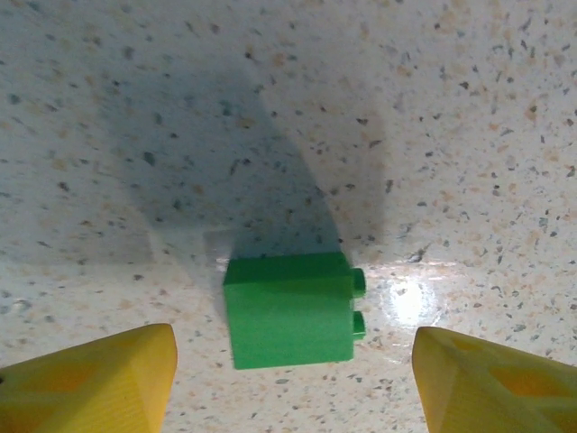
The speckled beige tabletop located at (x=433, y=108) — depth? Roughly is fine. It's about 10 centimeters away.
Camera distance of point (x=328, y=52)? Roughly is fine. 10 centimeters.
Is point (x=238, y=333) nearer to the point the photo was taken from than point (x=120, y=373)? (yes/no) No.
